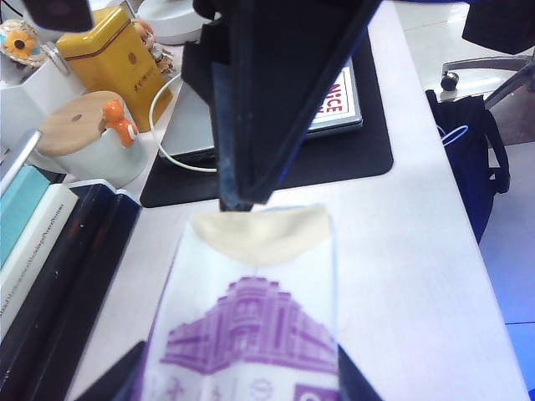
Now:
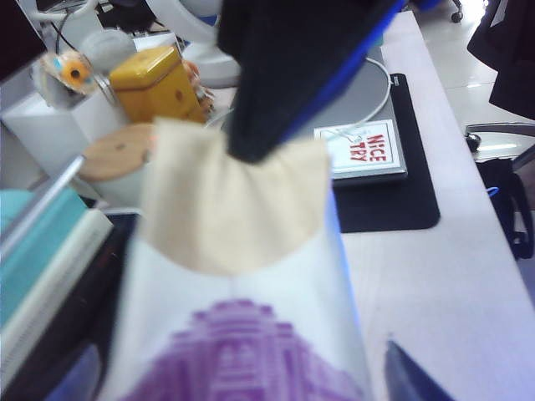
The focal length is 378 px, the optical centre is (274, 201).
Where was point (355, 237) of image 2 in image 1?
[315, 188]
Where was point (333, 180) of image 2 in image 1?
hidden
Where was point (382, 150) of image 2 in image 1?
[339, 100]
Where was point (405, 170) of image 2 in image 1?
[360, 118]
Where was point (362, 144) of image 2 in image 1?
hidden
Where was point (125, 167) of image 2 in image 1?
[83, 138]
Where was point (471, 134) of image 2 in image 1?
[449, 73]
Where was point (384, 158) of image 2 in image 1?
[340, 108]
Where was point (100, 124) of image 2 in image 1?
[55, 95]
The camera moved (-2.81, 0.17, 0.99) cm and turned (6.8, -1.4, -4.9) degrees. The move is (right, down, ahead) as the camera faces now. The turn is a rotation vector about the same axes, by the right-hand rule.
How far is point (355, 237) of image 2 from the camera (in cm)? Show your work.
In image 1: (315, 188)
Lens distortion: small
Without the rotation = (315, 188) rotated by (-6.8, 1.4, 4.9) degrees = (324, 237)
Shift in x = 324 - 355 = -31 px
Pixels from centre = 324 - 274 = 50 px
Depth = (focal length · move right - pixels from centre · move ahead) / shift = (378 · (-2.81) - 50 · 0.99) / (-31) = (-1062.18 - 49.5) / (-31) = -1111.68 / (-31) = 35.9 cm
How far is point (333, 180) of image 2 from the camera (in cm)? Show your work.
In image 1: hidden, so can't triangulate
Depth ≈ 38.7 cm
